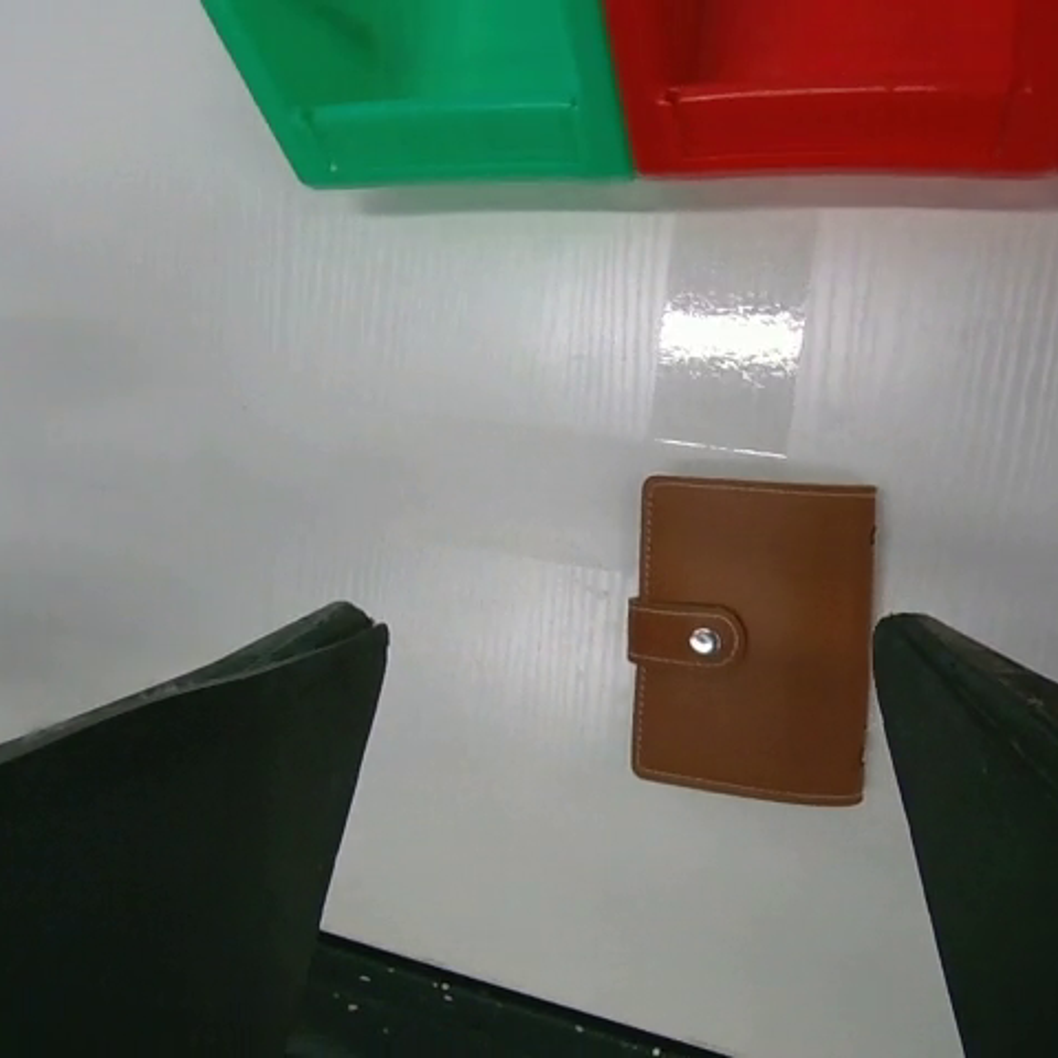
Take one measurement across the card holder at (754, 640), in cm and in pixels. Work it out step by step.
Actual span ≈ 10.6 cm
Edge pixels: (742, 795), (757, 482)
Span in pixels = sqrt((757 - 742)^2 + (795 - 482)^2) = 313 px
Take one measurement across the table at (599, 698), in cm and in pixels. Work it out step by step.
Actual span ≈ 30.1 cm
Edge pixels: (554, 1000), (676, 189)
Span in pixels = sqrt((676 - 554)^2 + (1000 - 189)^2) = 820 px
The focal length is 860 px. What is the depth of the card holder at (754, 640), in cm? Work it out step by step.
Distance = focal length * actual span / span in pixels = 860 * 10.6 / 313 = 29.1 cm
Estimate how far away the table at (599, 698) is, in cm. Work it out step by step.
Distance = focal length * actual span / span in pixels = 860 * 30.1 / 820 = 31.6 cm
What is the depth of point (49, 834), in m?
0.065
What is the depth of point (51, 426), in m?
0.353
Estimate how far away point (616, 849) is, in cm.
31.4
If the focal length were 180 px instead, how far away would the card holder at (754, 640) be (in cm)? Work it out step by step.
Distance = focal length * actual span / span in pixels = 180 * 10.6 / 313 = 6.1 cm
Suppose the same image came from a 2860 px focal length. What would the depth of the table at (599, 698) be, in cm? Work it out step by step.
Distance = focal length * actual span / span in pixels = 2860 * 30.1 / 820 = 105.0 cm
